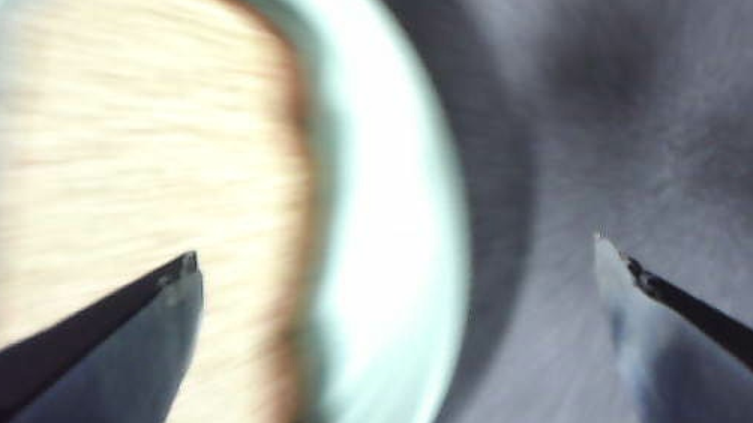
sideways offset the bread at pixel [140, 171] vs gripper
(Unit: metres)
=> 0.082 metres left
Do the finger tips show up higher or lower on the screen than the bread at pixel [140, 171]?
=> lower
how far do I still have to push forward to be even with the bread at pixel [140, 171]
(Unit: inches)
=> 3.1 inches
